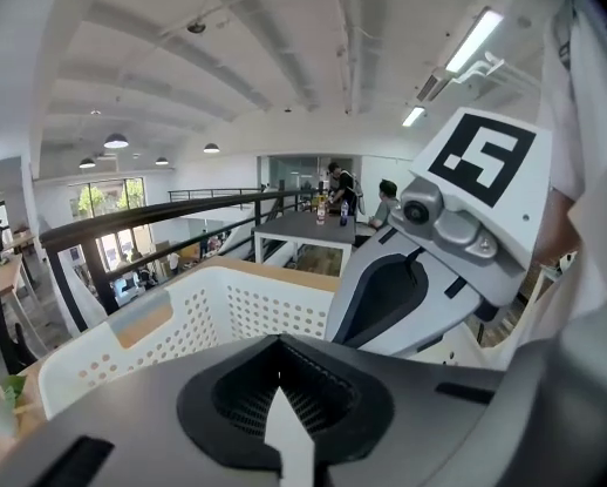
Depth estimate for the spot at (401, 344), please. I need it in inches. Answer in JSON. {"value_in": 3.6}
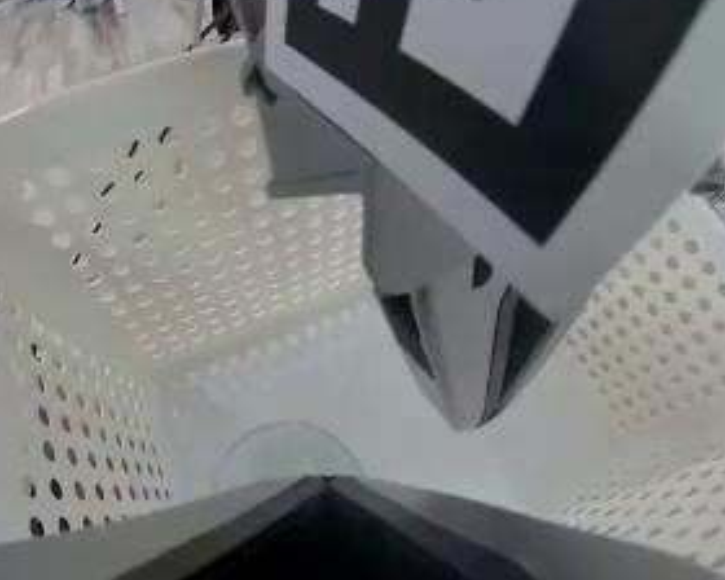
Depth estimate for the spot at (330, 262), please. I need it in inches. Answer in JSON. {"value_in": 10.6}
